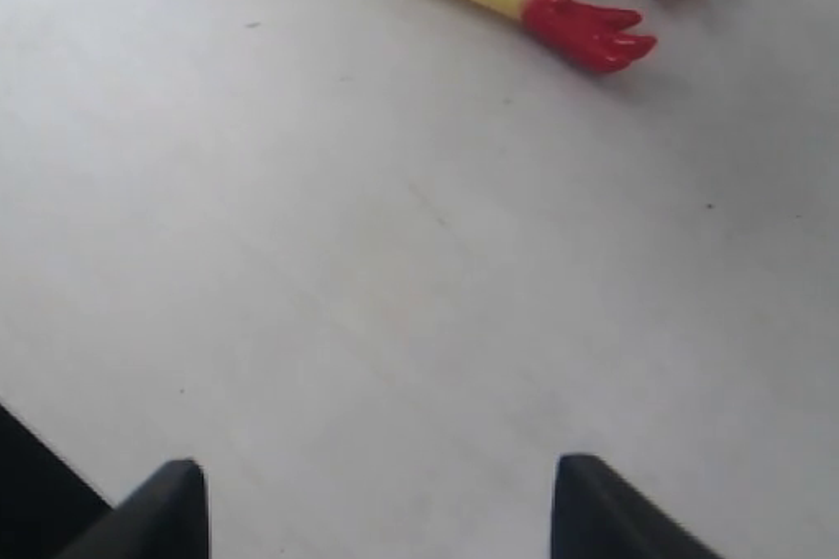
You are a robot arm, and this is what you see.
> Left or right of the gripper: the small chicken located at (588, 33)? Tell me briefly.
From the hand's current position, the small chicken located at (588, 33) is to the right.
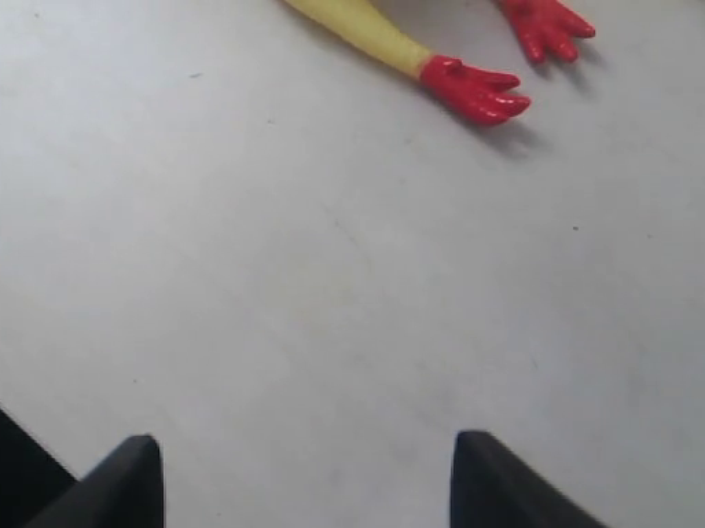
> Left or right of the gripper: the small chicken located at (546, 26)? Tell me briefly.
From the hand's current position, the small chicken located at (546, 26) is to the right.
